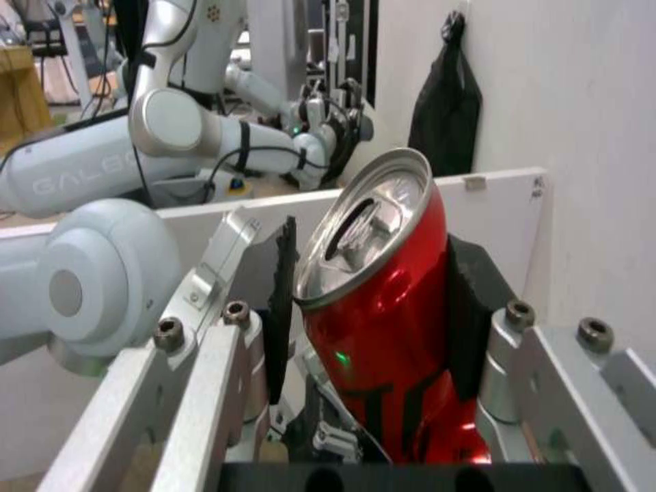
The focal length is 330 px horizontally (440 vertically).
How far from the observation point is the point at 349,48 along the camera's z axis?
2040 mm

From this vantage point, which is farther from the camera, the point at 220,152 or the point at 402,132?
the point at 402,132

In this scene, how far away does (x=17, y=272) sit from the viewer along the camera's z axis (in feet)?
0.880

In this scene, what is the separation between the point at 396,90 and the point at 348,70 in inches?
28.56

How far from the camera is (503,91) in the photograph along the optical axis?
2.658ft

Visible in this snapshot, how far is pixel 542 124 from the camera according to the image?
70.4cm

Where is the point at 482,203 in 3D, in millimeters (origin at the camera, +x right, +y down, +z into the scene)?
(315, -70, 675)

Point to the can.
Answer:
(383, 300)

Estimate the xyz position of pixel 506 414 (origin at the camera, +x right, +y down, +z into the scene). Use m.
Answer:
(0.046, 0.032, 0.084)

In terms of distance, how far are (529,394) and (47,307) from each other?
0.331 m

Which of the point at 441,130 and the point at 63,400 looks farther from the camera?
the point at 441,130

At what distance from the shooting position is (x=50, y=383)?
0.617m

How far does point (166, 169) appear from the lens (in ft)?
2.948

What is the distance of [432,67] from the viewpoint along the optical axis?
3.518 ft

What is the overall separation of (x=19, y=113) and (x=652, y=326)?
3189mm

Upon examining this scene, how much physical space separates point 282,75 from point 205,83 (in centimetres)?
173.0

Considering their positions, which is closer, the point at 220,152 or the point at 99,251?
the point at 99,251

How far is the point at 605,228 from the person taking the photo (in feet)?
1.934
